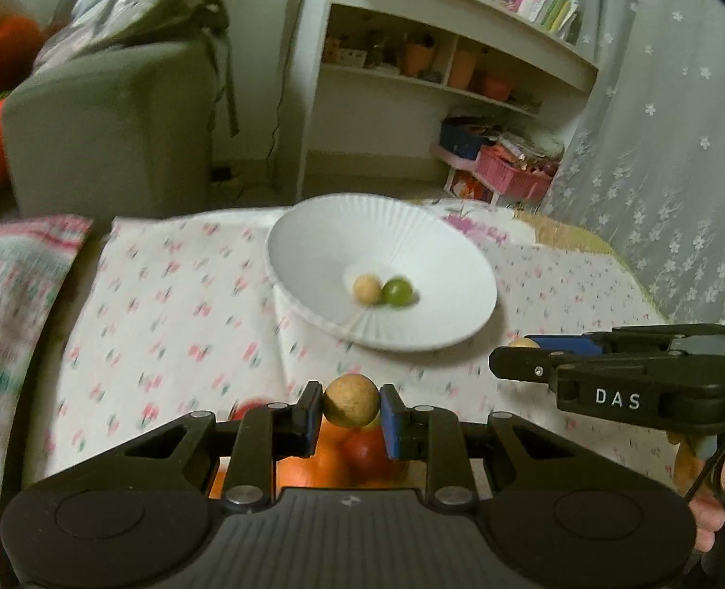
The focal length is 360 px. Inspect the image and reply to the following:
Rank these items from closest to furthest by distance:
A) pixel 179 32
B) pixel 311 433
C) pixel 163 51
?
pixel 311 433 < pixel 163 51 < pixel 179 32

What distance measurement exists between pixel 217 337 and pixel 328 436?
4.90 inches

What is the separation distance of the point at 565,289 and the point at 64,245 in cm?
59.5

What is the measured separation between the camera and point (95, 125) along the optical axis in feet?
0.787

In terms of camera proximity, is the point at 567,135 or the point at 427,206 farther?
the point at 567,135

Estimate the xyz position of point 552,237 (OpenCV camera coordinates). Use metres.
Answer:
(0.326, -0.100, 0.541)

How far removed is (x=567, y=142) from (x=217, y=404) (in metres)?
1.370

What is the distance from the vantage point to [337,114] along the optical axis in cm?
115.8

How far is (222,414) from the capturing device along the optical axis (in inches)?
8.55

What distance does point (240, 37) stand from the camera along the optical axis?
82.6 centimetres

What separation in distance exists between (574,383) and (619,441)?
0.225m

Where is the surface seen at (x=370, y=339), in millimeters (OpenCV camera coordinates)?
(5, 31, 242)

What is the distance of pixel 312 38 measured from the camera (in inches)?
26.14

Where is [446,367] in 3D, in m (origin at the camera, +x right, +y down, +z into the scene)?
(0.071, 0.061, 0.289)

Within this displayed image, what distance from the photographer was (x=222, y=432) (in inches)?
3.53

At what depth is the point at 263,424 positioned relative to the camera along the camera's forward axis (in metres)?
0.090

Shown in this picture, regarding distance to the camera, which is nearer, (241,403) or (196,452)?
(196,452)

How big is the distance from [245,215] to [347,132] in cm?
98.9

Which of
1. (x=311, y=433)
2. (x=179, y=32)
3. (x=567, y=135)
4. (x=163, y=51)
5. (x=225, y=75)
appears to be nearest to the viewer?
(x=311, y=433)

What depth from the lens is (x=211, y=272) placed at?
31.4 centimetres

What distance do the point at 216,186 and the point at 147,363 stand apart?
0.984m

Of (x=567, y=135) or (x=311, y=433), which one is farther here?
(x=567, y=135)

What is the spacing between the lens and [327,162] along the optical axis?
127.5 centimetres
